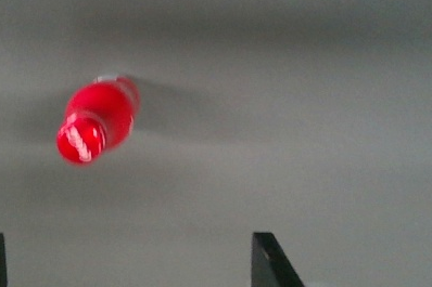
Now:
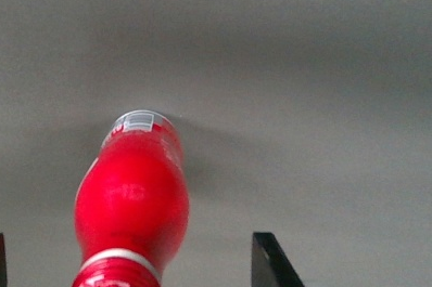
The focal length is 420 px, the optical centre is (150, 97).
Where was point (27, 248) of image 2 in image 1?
[34, 177]
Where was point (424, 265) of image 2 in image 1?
[313, 176]
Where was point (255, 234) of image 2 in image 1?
on the gripper
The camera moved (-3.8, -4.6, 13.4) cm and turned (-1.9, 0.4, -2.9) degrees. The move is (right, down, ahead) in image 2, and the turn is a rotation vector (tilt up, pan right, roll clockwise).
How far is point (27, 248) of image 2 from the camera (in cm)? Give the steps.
Match in image 1: (34, 177)
Lens distortion: small
Without the rotation = (34, 177) rotated by (1.9, -0.4, 2.9) degrees = (28, 157)
Shift in y = 157 − 248 = -91 px
Pixels from centre = 157 − 97 = 60 px
Depth = (focal length × move down − pixels from centre × move ahead) / shift = (420 × (-4.6) − 60 × 13.4) / (-91) = (-1932 − 804) / (-91) = -2736 / (-91) = 30.1 cm
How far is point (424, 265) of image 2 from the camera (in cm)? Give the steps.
Match in image 1: (313, 176)
Lens distortion: too large to triangulate
Depth ≈ 30.0 cm
